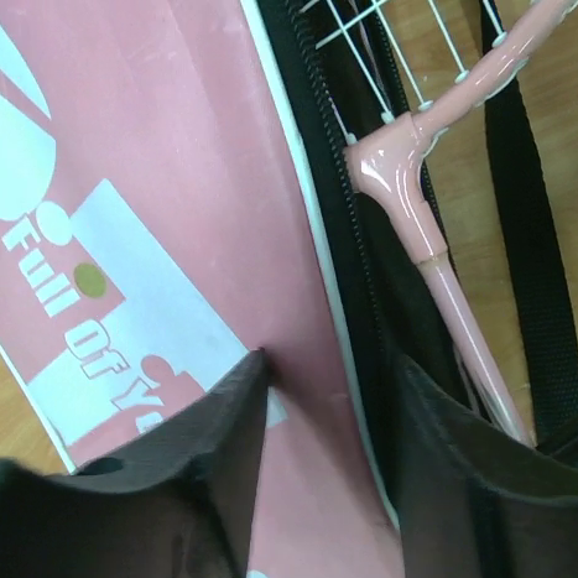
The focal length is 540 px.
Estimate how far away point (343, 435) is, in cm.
13.5
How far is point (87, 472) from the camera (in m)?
0.072
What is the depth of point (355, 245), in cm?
11.9
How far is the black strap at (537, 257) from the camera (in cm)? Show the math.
Real size ~ 1.8 cm
Opposite edges: (509, 263), (559, 254)
Size in pixels = sqrt((559 - 509)**2 + (263 - 254)**2) = 51 px
Depth = focal length * real size / size in pixels = 540 * 1.8 / 51 = 19.1 cm
